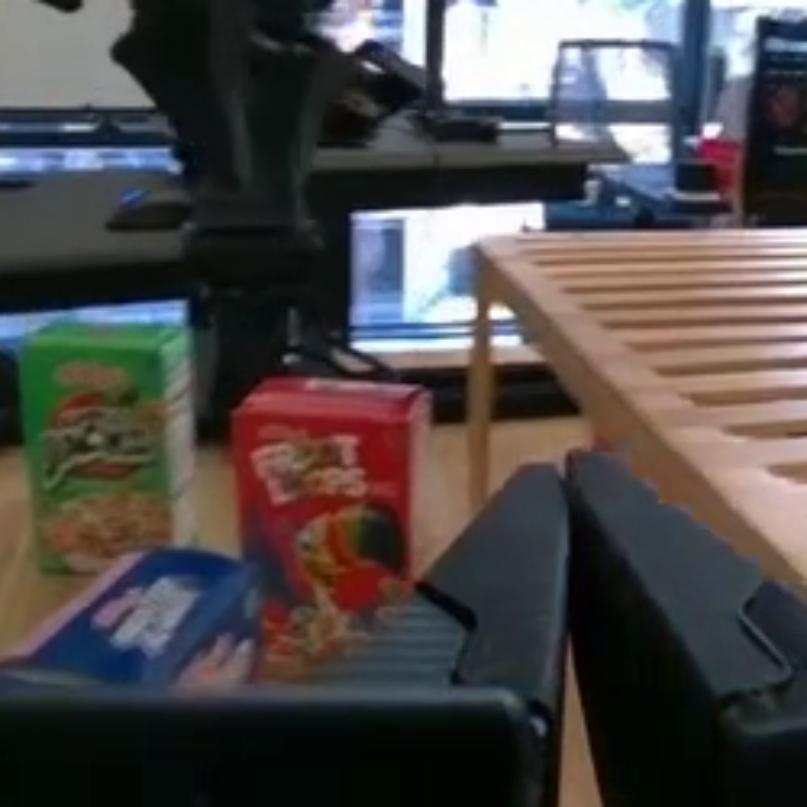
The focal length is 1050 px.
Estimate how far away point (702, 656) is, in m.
0.064
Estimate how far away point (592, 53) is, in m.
3.597
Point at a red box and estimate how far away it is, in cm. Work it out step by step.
Location: (327, 434)
Edge pixels: (240, 527), (411, 527)
Apparent span = 411 - 240 = 171 px
Physical span ≈ 7.2 cm
Distance = focal length × physical span / apparent span = 1050 × 7.2 / 171 = 44.2 cm
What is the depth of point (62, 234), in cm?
109.8
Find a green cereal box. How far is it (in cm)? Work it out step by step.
Location: (104, 372)
Edge pixels: (27, 450), (191, 444)
Apparent span = √((191 - 27)² + (450 - 444)²) = 164 px
Physical span ≈ 8.0 cm
Distance = focal length × physical span / apparent span = 1050 × 8.0 / 164 = 51.2 cm
